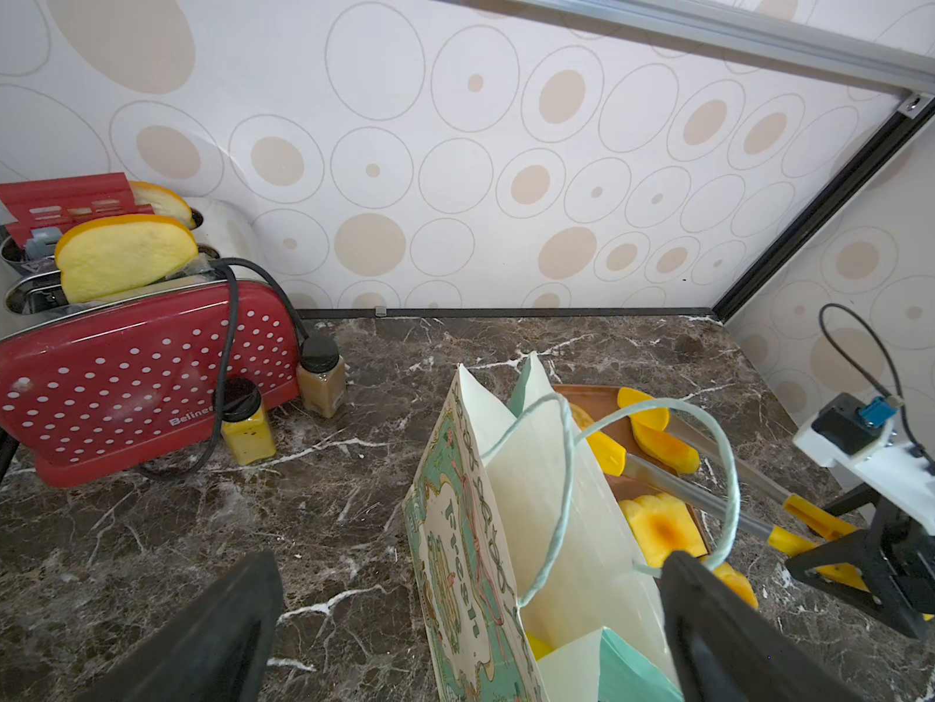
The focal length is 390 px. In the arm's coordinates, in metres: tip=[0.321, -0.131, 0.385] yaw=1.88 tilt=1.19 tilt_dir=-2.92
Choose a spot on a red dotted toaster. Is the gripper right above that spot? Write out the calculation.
Red dotted toaster: at (93, 378)
Going straight down, the gripper lands at: (381, 676)
Offset right in the picture ≈ -0.277 m
Offset up in the picture ≈ 0.179 m
Picture right, in the arm's axes = (cos(yaw), sin(yaw)) = (cos(1.88), sin(1.88)) = (-0.304, 0.953)
Picture up, in the arm's axes = (-sin(yaw), cos(yaw)) = (-0.953, -0.304)
Move = offset right · picture right + offset up · picture up = -0.277 · (-0.304, 0.953) + 0.179 · (-0.953, -0.304) = (-0.086, -0.318) m
Target = tip + move = (0.321, -0.131) + (-0.086, -0.318) = (0.235, -0.449) m
Distance to move = √((-0.086)² + (-0.318)²) = 0.329 m
Lined up (within 0.02 m)? 0.329 ≥ 0.02, so no
